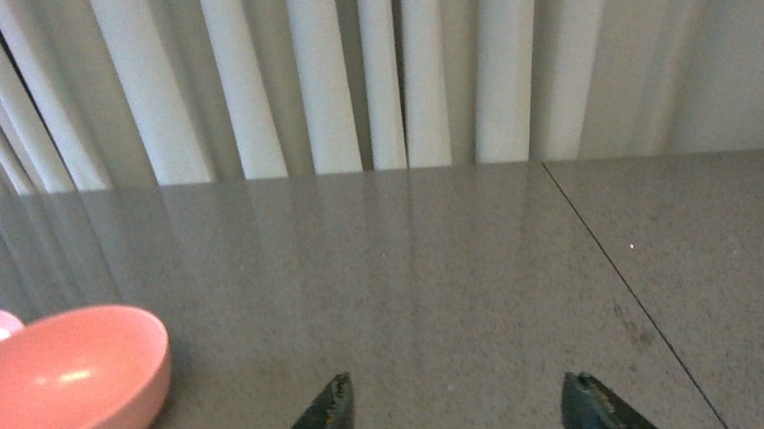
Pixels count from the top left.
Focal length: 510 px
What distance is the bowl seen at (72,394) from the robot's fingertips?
14.5 in
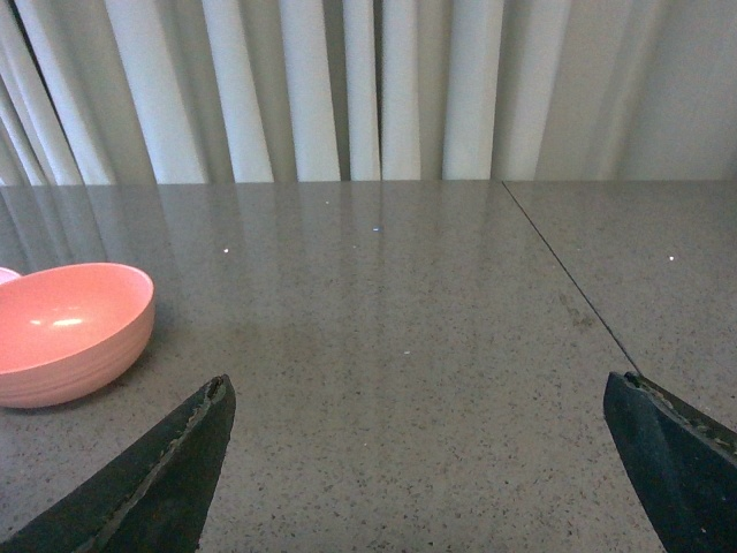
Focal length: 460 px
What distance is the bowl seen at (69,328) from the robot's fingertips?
14.9 in
